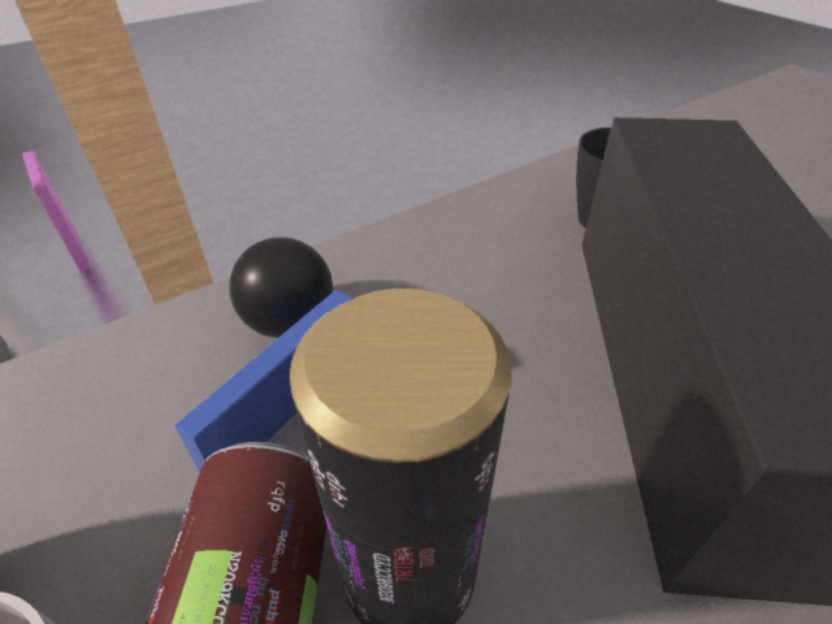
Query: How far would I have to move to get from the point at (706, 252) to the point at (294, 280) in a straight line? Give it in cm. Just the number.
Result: 19.1
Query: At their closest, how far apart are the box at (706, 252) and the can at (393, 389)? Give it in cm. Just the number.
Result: 7.4
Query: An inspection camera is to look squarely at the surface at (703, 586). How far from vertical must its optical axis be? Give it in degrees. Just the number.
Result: 90
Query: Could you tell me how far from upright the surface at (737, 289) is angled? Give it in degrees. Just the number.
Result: 90
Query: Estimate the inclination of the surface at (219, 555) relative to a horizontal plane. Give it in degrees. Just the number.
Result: 2
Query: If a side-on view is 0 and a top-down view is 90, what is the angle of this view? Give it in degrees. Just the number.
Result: 44
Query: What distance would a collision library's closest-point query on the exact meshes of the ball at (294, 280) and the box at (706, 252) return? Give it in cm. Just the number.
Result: 15.6
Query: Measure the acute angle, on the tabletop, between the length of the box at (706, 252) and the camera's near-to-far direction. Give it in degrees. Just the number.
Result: 5
